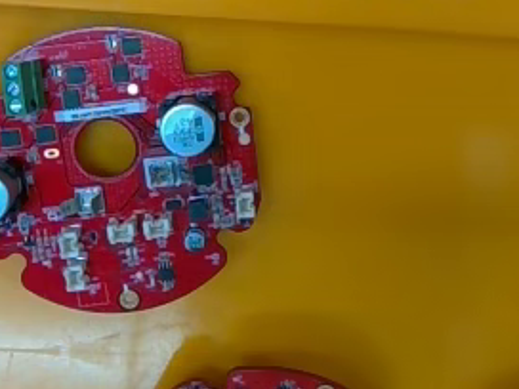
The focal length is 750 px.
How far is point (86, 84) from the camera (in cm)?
22.9
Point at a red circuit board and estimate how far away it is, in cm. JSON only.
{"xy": [132, 81], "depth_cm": 23.0}
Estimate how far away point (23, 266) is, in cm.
25.5
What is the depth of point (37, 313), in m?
0.262
